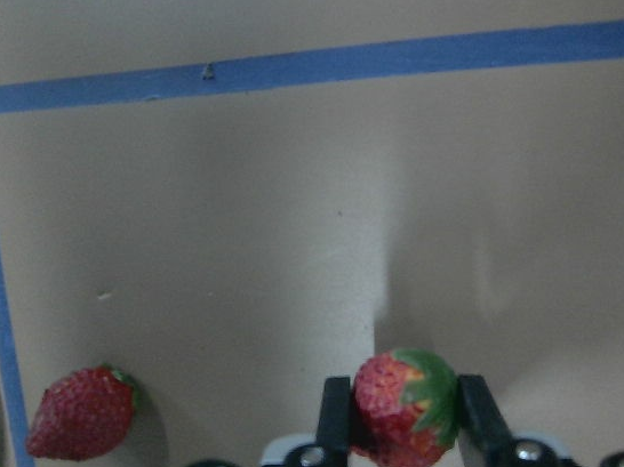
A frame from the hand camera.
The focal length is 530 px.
<question>How far do I need to slide sideways to line up with the red strawberry at <84, 416> in mm?</question>
<answer>104 mm to the left.</answer>
<question>How much approach distance remains between the fingertips and the red strawberry at <84, 416> in mm?</question>
<answer>11 mm.</answer>
